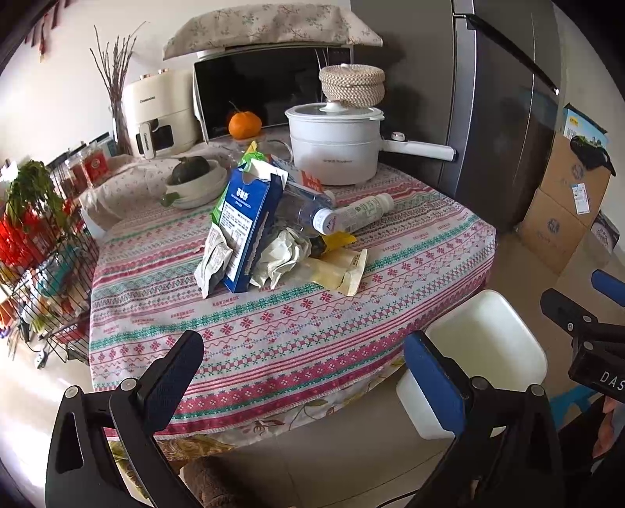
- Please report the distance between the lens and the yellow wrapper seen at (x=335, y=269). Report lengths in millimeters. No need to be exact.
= 337
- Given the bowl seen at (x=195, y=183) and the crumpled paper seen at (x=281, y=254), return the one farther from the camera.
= bowl
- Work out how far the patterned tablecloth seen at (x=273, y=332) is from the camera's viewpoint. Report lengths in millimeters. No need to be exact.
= 286
